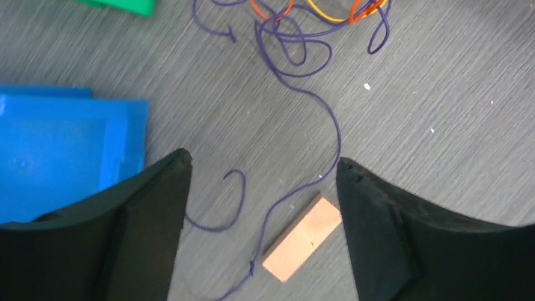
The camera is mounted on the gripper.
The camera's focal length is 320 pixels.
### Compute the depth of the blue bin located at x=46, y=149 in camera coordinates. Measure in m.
0.273m

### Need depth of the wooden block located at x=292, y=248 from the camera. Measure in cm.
25.6cm

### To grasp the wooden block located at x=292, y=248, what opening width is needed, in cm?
2.7cm

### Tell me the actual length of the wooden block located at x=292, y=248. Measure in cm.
7.4cm

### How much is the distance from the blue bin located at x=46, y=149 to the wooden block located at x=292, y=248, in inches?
8.8in

